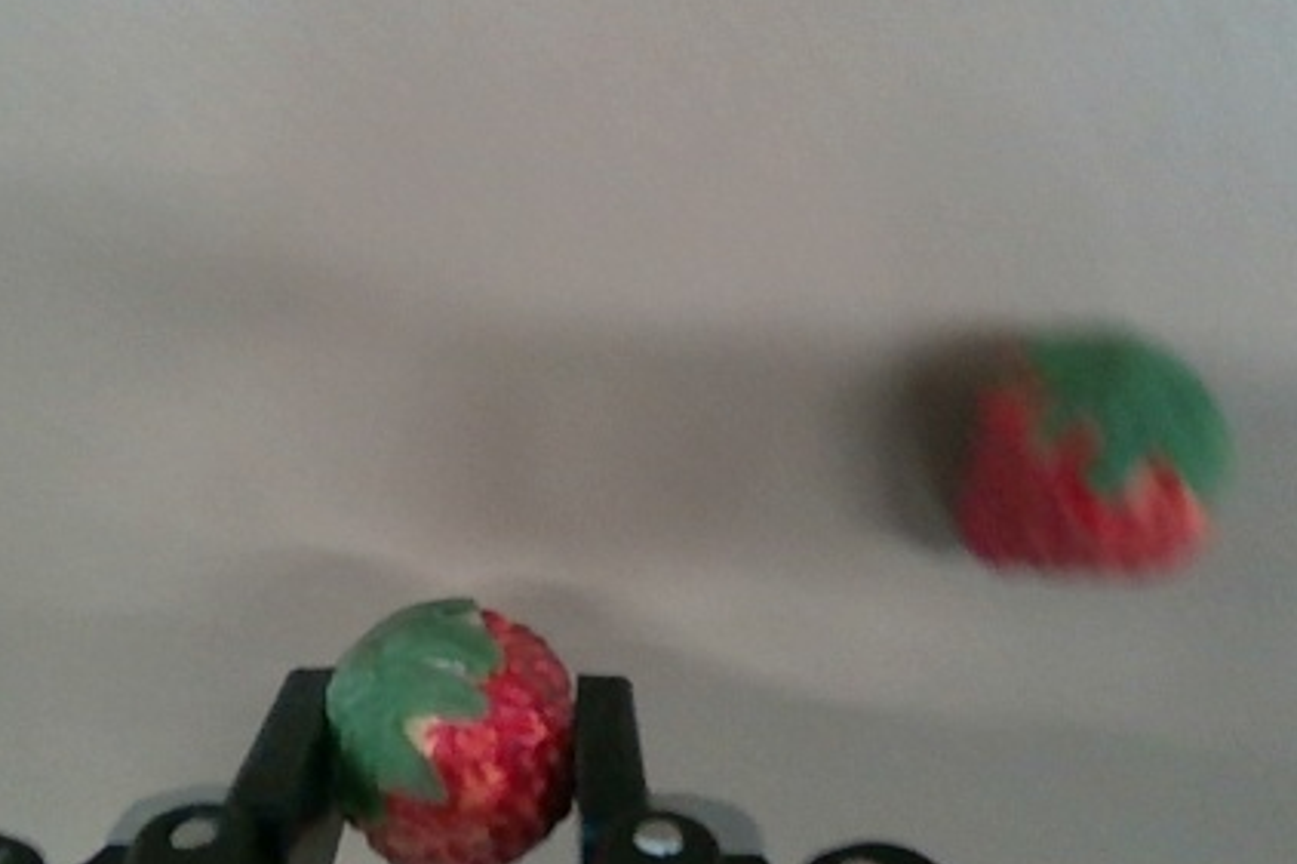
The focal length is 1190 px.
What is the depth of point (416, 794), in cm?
13.3
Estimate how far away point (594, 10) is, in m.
0.159
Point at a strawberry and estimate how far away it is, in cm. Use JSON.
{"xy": [450, 705], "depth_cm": 13.6}
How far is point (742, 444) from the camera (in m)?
0.170
